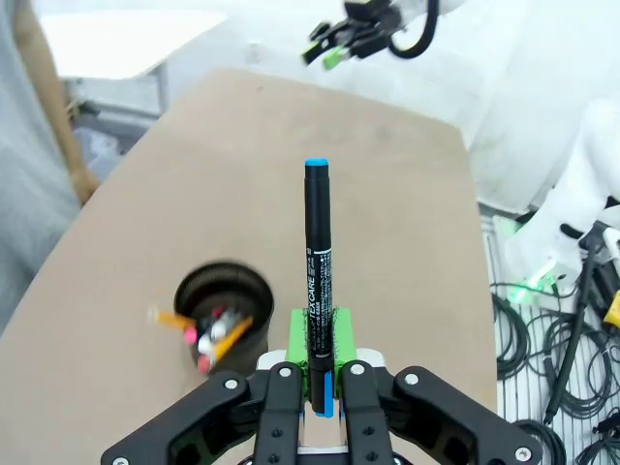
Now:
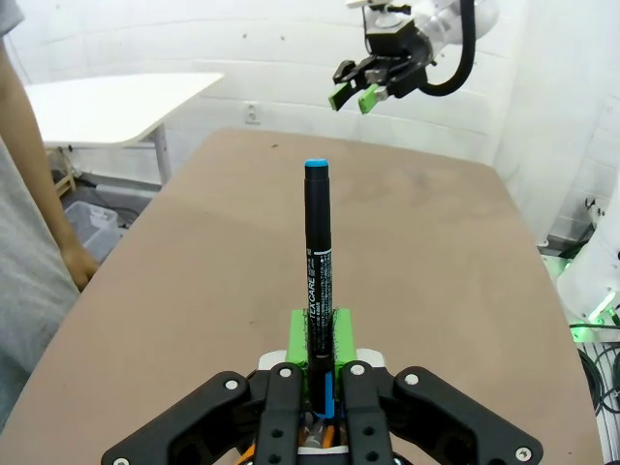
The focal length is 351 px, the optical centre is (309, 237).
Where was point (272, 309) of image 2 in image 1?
[232, 224]
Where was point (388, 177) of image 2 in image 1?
[354, 127]
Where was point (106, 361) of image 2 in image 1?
[100, 257]
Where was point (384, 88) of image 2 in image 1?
[346, 50]
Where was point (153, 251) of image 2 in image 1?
[145, 174]
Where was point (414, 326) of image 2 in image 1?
[342, 250]
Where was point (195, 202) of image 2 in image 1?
[183, 136]
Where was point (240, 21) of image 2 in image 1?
out of view
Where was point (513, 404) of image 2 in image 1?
[416, 327]
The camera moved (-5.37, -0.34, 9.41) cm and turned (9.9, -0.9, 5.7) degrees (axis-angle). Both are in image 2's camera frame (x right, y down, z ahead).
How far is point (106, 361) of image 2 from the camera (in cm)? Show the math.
Match in image 1: (100, 257)
Lens distortion: too large to triangulate
Depth ≈ 28.3 cm
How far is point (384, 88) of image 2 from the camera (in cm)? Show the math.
Match in image 1: (346, 50)
Lens distortion: too large to triangulate
Depth ≈ 40.1 cm
